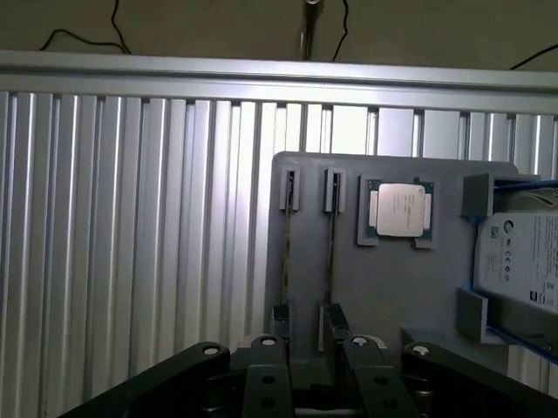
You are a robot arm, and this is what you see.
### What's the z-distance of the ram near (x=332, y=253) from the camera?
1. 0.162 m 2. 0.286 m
2

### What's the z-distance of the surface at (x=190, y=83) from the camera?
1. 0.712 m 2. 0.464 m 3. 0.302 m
3

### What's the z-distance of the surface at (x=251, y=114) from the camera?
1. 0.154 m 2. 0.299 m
2

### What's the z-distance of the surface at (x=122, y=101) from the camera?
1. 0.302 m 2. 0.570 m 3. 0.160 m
1

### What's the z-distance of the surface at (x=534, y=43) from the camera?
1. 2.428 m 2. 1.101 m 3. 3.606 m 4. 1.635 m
2

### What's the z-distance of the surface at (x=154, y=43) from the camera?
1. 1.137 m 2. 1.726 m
1

